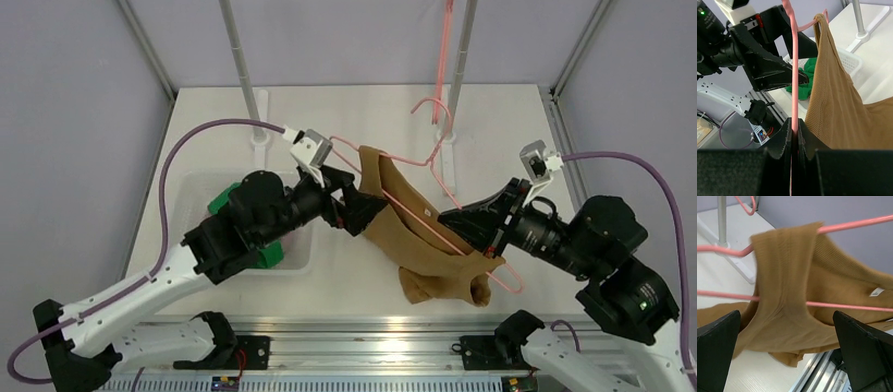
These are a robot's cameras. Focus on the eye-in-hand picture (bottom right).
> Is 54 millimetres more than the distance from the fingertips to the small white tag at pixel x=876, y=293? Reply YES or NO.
NO
